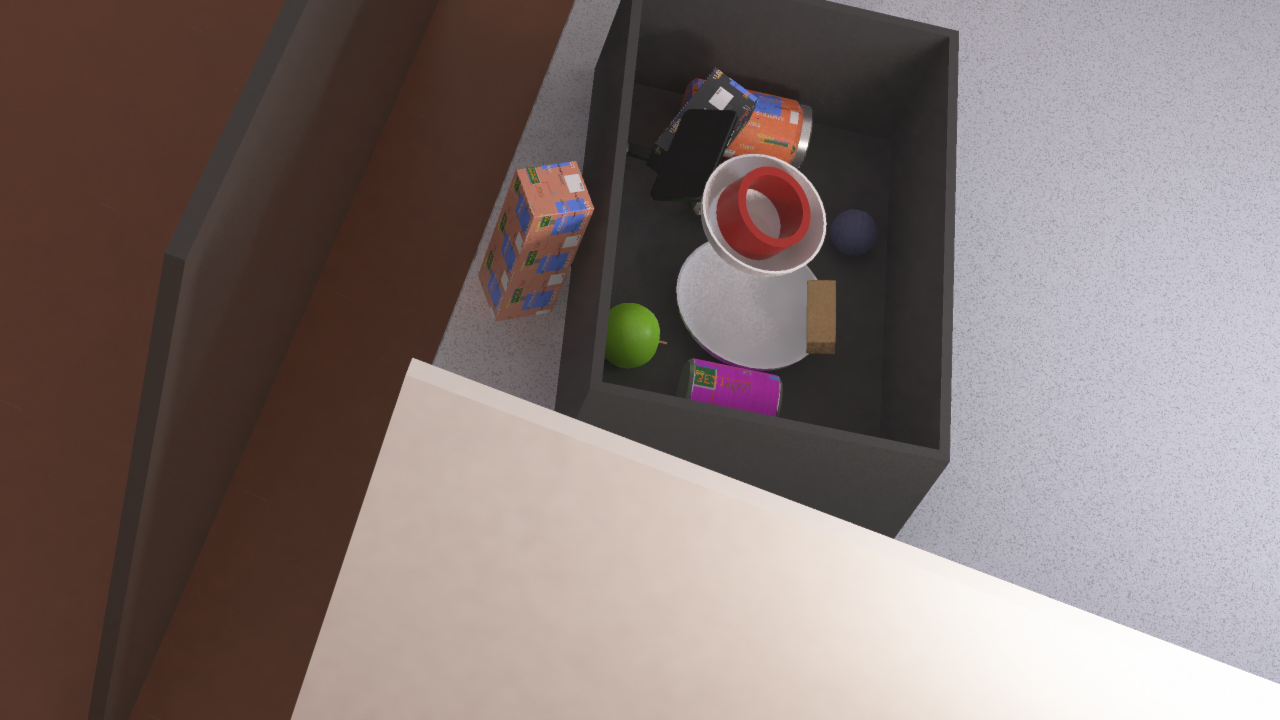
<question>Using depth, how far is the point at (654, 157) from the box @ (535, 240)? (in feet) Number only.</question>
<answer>0.9</answer>
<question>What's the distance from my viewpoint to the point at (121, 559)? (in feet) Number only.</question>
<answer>9.4</answer>
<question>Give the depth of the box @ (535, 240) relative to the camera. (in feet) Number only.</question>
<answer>9.4</answer>
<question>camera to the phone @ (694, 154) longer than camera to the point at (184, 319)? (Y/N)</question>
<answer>Y</answer>
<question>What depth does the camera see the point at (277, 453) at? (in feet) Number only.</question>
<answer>12.7</answer>
